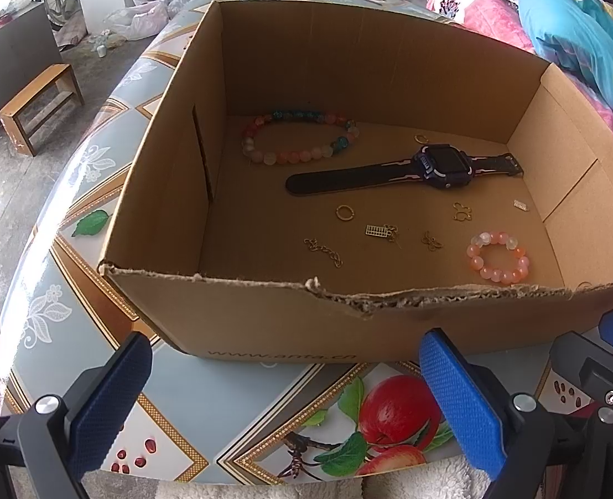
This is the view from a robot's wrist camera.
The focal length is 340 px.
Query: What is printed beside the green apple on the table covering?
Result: The printed apple is red, with green leaves beside it
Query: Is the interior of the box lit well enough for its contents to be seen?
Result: Yes, sufficiently lit
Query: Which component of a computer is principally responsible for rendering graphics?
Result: The graphics processing unit
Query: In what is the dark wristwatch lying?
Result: In a cardboard box
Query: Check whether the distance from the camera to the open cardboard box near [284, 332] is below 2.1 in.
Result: no
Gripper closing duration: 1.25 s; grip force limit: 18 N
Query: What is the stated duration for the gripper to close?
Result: The stated gripper closing duration is 1.25 s.
